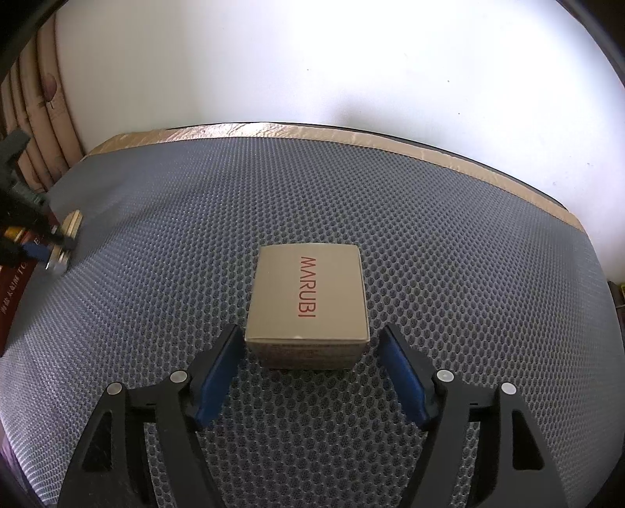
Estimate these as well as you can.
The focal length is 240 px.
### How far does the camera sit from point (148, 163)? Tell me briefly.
Roughly 0.26 m from the viewpoint.

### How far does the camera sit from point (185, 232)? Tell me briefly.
Roughly 0.17 m from the viewpoint.

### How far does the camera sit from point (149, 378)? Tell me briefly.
Roughly 0.11 m from the viewpoint.

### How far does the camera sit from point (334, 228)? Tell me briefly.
Roughly 0.17 m from the viewpoint.

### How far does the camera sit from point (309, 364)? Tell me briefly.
Roughly 0.11 m from the viewpoint.

